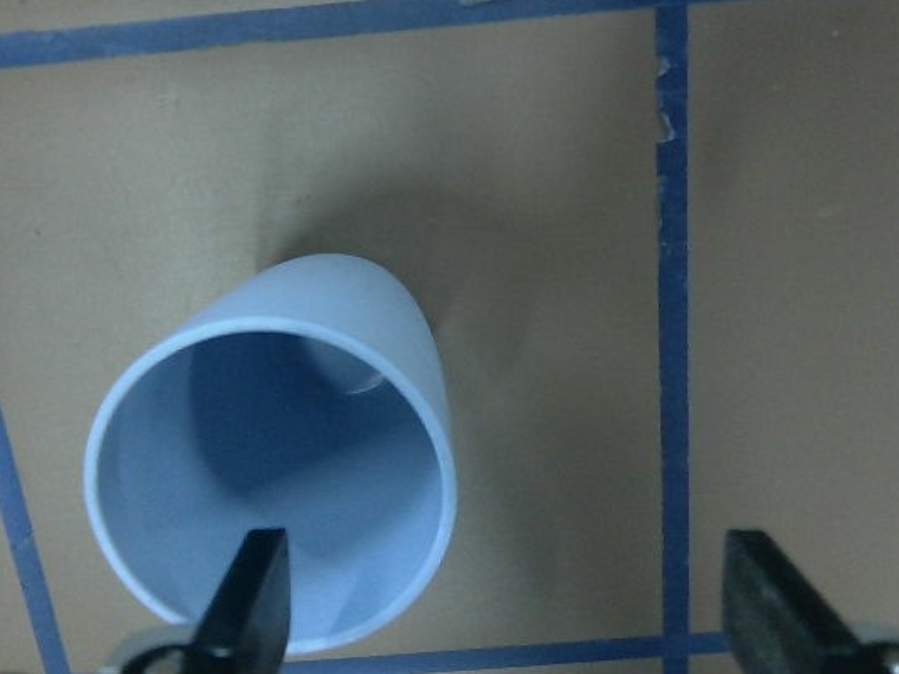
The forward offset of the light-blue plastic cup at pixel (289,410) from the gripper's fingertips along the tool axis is 0.094 m.
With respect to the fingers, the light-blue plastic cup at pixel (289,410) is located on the left.
